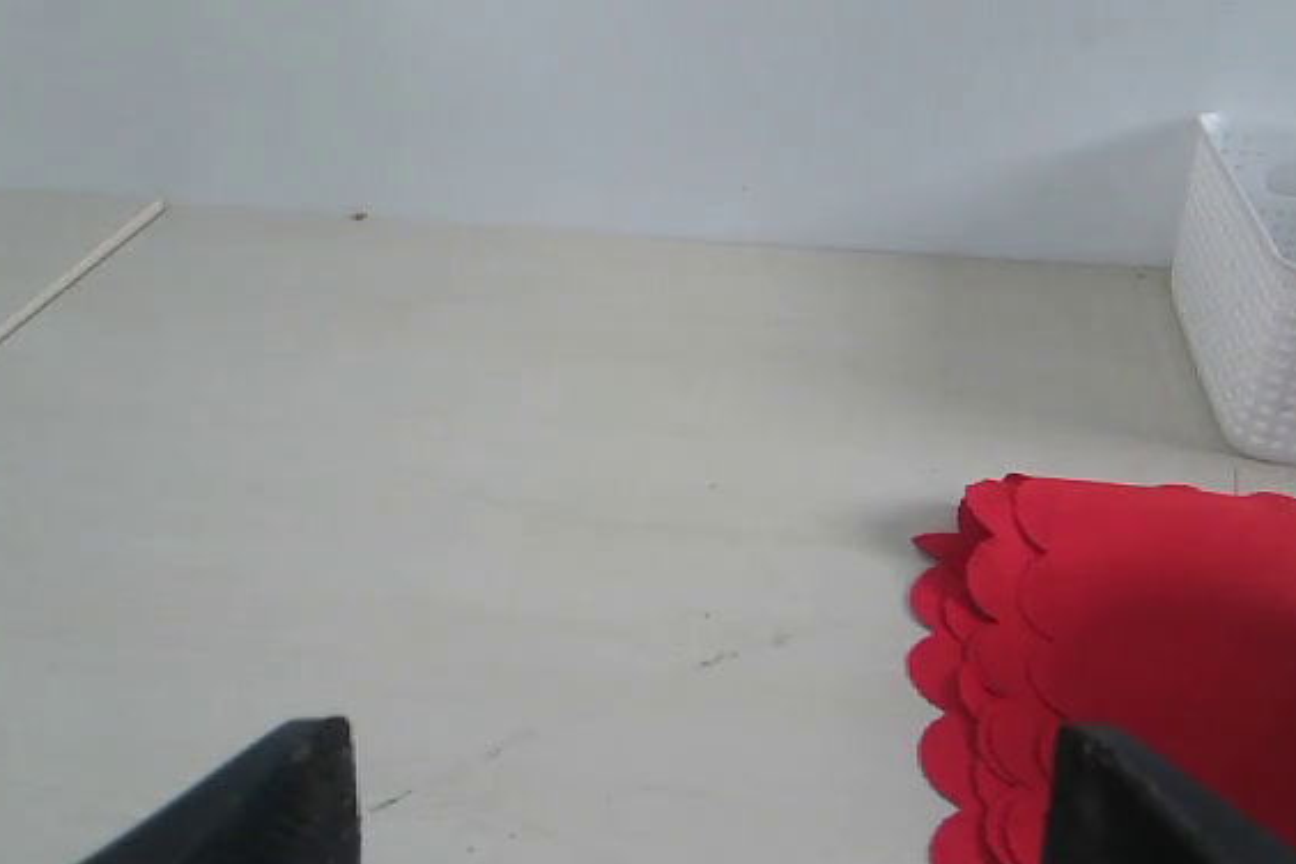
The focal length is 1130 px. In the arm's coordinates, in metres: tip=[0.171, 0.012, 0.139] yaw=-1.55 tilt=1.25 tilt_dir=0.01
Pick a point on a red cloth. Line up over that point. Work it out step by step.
Red cloth: pixel (1177, 614)
Where the gripper would land: below the picture
Error right in the picture: about 0.150 m
Error up in the picture: about 0.177 m
Picture right, in the arm's axes = (cos(yaw), sin(yaw)) = (cos(-1.55), sin(-1.55)) = (0.021, -1.000)
Picture up, in the arm's axes = (-sin(yaw), cos(yaw)) = (1.000, 0.021)
Move = error right * picture right + error up * picture up = 0.150 * (0.021, -1.000) + 0.177 * (1.000, 0.021) = (0.180, -0.146) m
Goal = tip + move = (0.171, 0.012) + (0.180, -0.146) = (0.351, -0.134) m
Distance to move = sqrt(0.180^2 + (-0.146)^2) = 0.232 m
Already lined up (within 0.02 m)? 0.232 >= 0.02, so no
